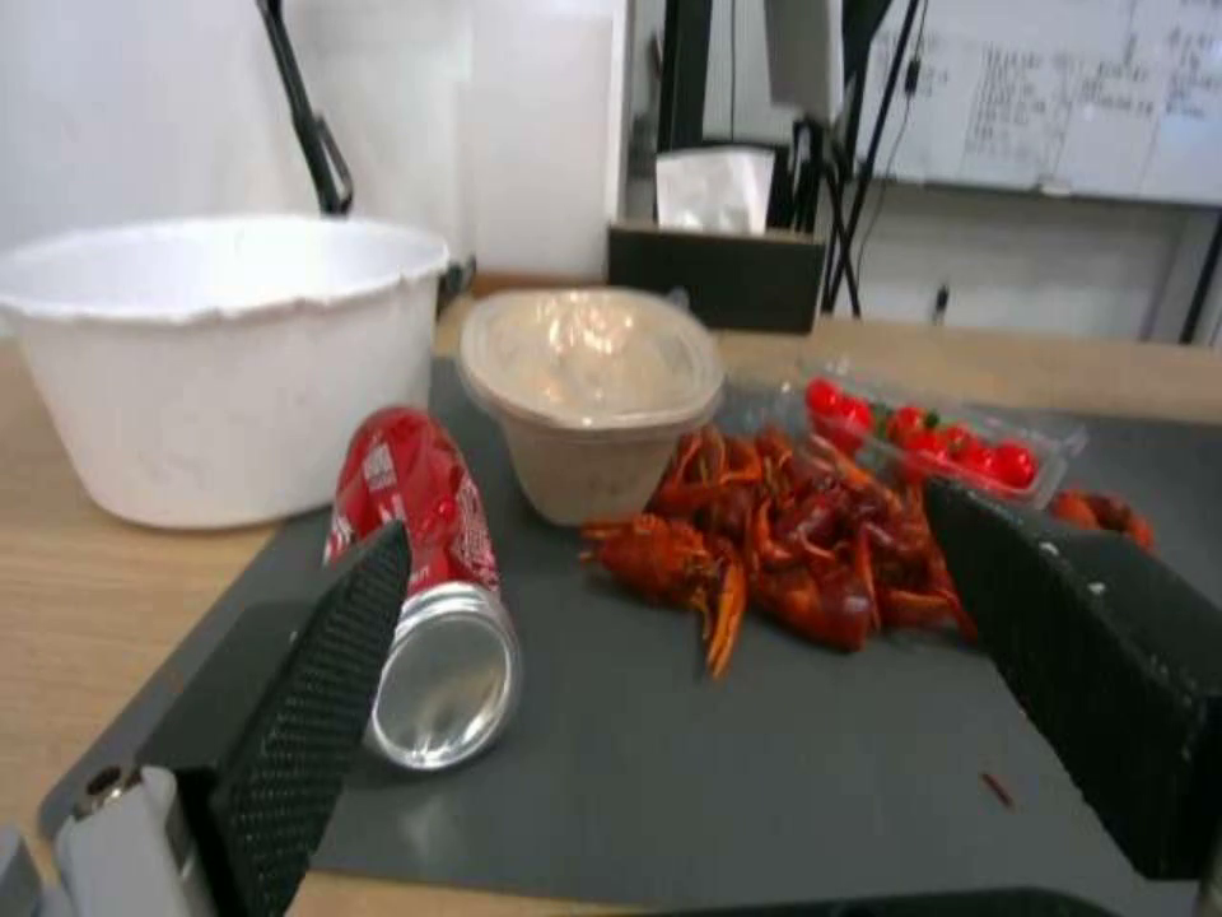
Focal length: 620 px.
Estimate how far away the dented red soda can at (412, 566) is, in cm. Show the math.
Actual size ≈ 13.6 cm
Edges: (377, 413), (458, 762)
Apparent size = √((458 - 377)² + (762 - 413)²) = 358 px
Distance = focal length × actual size / apparent size = 620 × 13.6 / 358 = 23.6 cm
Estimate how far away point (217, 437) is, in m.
0.293
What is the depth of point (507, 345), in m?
0.385
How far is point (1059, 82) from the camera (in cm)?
222.1
